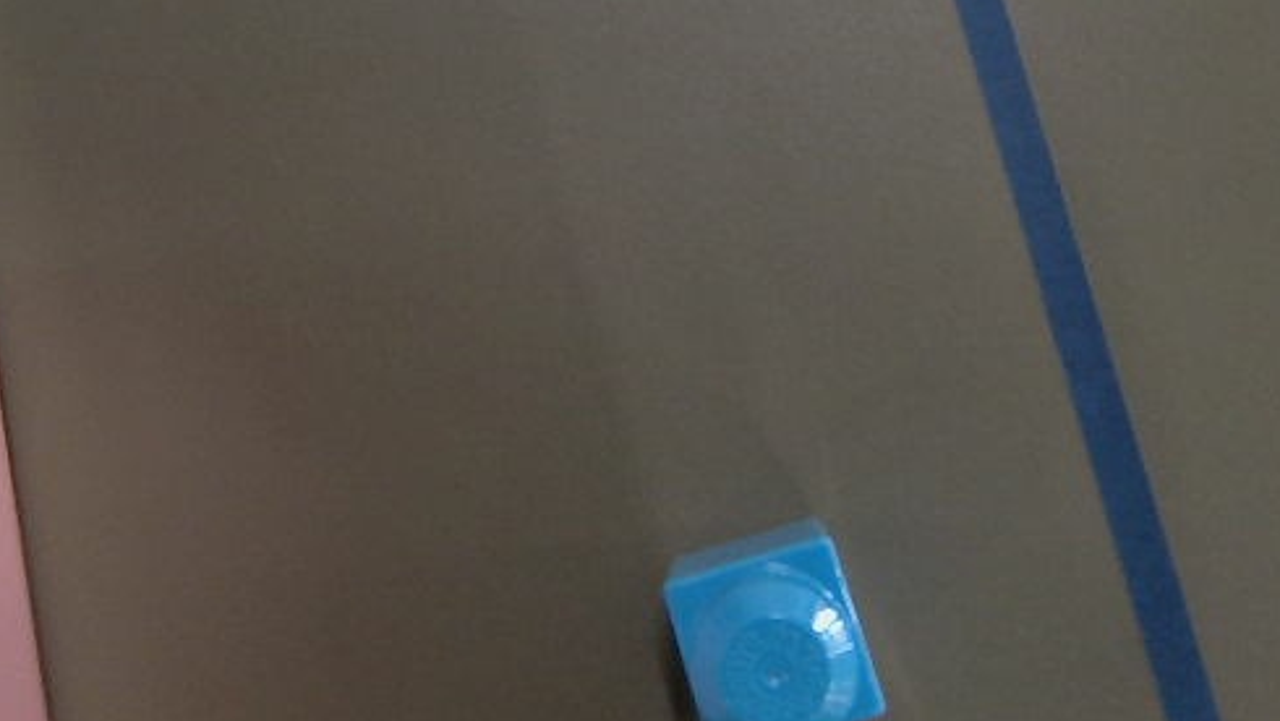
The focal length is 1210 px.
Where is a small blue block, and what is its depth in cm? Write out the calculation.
Position in the image: (777, 659)
Edges: (687, 670), (858, 621)
Apparent size = sqrt((858 - 687)**2 + (670 - 621)**2) = 178 px
Real size ~ 3.0 cm
Depth = focal length * real size / apparent size = 1210 * 3.0 / 178 = 20.4 cm
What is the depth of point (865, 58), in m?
0.265
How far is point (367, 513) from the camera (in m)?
0.260
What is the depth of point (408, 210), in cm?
27.1
